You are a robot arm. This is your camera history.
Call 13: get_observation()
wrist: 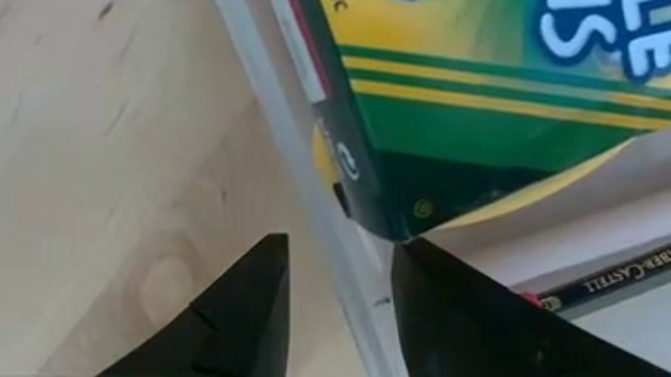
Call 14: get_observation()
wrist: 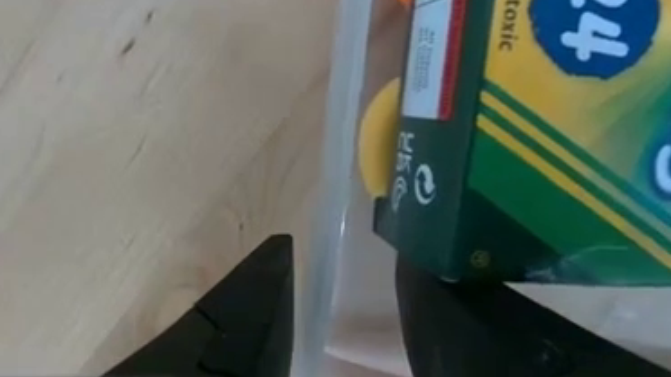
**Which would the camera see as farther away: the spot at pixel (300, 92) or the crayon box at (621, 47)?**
the spot at pixel (300, 92)

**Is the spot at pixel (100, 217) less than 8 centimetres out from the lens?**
no

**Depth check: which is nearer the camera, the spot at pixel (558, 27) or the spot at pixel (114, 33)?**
the spot at pixel (558, 27)

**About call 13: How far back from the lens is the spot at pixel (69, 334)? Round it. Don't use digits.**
twelve centimetres

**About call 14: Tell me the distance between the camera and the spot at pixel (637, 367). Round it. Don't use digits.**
six centimetres

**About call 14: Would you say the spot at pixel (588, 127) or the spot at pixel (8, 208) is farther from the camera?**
the spot at pixel (8, 208)

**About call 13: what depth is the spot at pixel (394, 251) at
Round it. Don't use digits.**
ten centimetres

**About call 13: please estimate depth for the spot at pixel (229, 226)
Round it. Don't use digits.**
thirteen centimetres

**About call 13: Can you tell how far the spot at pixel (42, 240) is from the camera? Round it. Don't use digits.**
twelve centimetres

